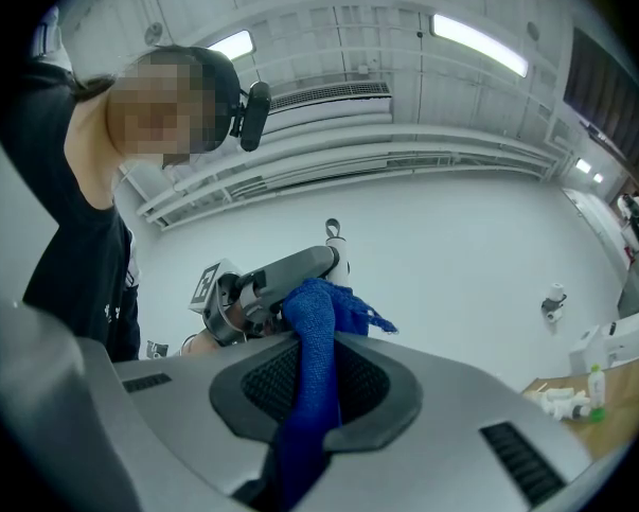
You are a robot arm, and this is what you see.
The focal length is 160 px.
[request] So how far away from us is point 382,207 in this picture? In m, please. Answer in JSON.
[reply] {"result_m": 1.27}
[request] Between point 259,115 and point 355,254, which is further from where the shot was taken? Answer in JSON.
[reply] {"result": "point 355,254"}
[request] If I'm looking through this camera, how far away is point 256,329? In m, please. Answer in JSON.
[reply] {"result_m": 0.17}
